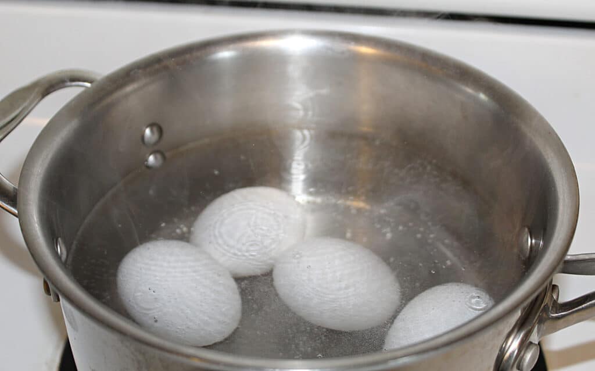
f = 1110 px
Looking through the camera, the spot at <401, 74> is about 53.0 cm away.
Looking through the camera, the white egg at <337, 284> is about 48.6 cm away.
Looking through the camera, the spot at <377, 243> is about 53.2 cm away.
